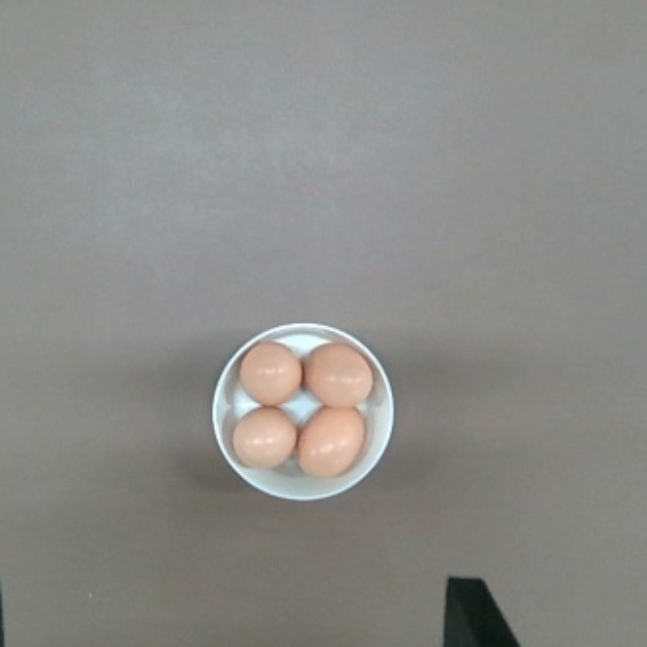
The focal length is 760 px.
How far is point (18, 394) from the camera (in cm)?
53.9
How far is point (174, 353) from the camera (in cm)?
53.9
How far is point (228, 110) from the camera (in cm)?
52.3
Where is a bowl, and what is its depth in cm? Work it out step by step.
Pixel: (285, 482)
Opposite edges: (213, 412), (392, 412)
Apparent size = 392 - 213 = 179 px
Actual size: about 12.0 cm
Depth = focal length * actual size / apparent size = 760 * 12.0 / 179 = 50.9 cm
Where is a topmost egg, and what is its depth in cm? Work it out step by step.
Pixel: (267, 365)
Opposite edges: (248, 351), (291, 394)
Apparent size = sqrt((291 - 248)^2 + (394 - 351)^2) = 61 px
Actual size: about 3.9 cm
Depth = focal length * actual size / apparent size = 760 * 3.9 / 61 = 48.6 cm
